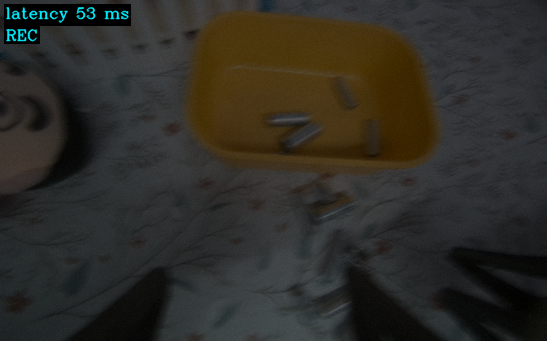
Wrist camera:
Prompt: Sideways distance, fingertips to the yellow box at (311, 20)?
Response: right: 0.056 m

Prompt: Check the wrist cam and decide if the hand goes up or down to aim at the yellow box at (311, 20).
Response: up

